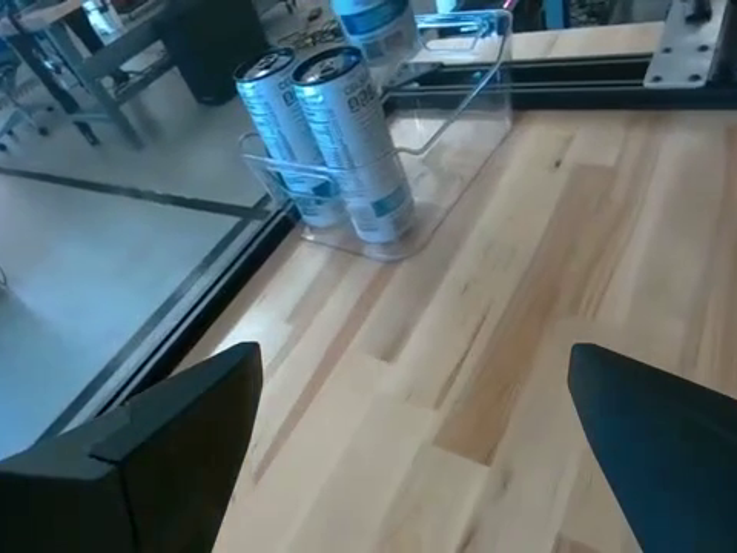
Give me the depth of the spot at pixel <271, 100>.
397 millimeters
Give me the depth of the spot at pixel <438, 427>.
312 millimeters
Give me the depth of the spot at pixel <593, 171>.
430 millimeters
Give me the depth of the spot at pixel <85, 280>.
2350 millimeters
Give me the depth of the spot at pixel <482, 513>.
268 millimeters
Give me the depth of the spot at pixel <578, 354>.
104 millimeters
